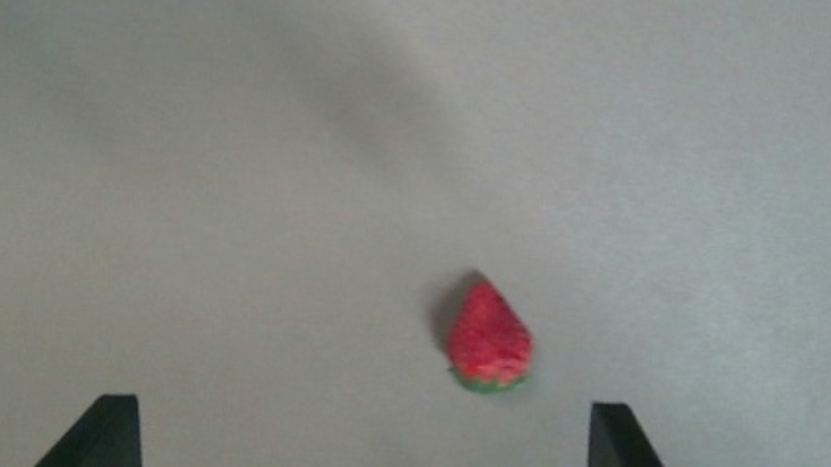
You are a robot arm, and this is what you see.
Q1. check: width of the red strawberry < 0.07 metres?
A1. yes

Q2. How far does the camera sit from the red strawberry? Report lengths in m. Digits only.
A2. 0.274

